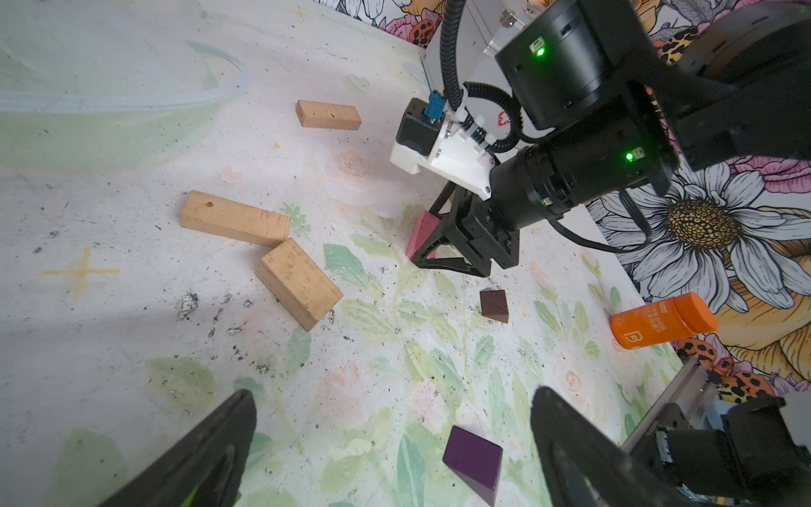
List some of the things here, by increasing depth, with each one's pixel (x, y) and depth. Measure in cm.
wooden block: [302, 287]; 21.0 cm
wooden block: [202, 212]; 21.5 cm
purple block: [476, 460]; 22.7 cm
wooden block: [311, 114]; 32.1 cm
wooden block: [494, 304]; 33.2 cm
orange bottle: [687, 315]; 38.3 cm

